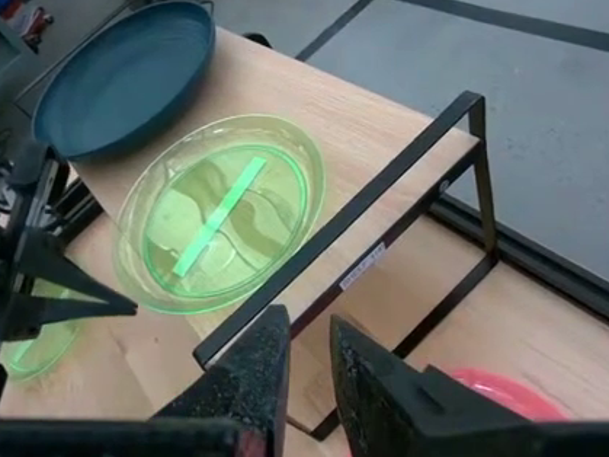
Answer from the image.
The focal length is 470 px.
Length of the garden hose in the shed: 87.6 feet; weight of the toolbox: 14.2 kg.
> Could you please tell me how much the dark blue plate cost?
The photo doesn't show what the dark blue plate cost, so I can't tell.
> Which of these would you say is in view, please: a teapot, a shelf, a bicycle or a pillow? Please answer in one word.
Shelf
> Pick the farther one: the spot at pixel [227, 162] or the spot at pixel [108, 235].
The spot at pixel [108, 235].
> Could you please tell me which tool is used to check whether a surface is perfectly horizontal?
A spirit level
> which of the small white label at [359, 271] and the spot at pixel [34, 122] does the camera see from farther away
The spot at pixel [34, 122].
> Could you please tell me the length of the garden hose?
87.6 feet
> which one is more distant the spot at pixel [303, 117] or the spot at pixel [39, 200]
The spot at pixel [303, 117].
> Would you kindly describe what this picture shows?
A robot's or hand-held gripper's dark jaws are near a small wooden shelf with a black metal frame, with colourful dishes on and around it.
